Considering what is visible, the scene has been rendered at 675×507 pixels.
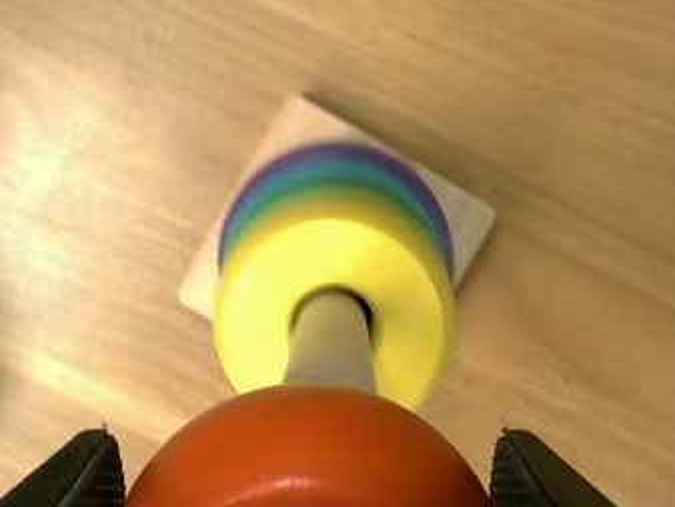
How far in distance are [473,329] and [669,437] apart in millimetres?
85

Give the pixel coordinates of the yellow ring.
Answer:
(249, 317)

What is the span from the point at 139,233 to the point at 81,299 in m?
0.034

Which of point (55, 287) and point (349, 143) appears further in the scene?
point (55, 287)

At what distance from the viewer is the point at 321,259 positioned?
175 mm

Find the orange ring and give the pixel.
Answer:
[281,435]

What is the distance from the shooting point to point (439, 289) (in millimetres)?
177

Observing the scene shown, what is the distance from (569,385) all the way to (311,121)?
5.47 inches

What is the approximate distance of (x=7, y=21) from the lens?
281 mm

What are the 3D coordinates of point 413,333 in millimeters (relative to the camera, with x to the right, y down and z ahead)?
(17, 18, 178)

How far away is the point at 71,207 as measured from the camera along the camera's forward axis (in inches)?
11.46

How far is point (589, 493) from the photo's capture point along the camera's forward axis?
77mm

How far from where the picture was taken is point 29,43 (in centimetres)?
28.2

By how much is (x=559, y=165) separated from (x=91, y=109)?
0.176m

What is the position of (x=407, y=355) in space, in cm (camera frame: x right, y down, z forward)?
(1.6, 2.3, 18.0)

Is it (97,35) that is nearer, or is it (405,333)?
(405,333)

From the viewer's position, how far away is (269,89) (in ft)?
0.933

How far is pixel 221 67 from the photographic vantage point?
11.15 inches

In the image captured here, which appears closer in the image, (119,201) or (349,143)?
(349,143)
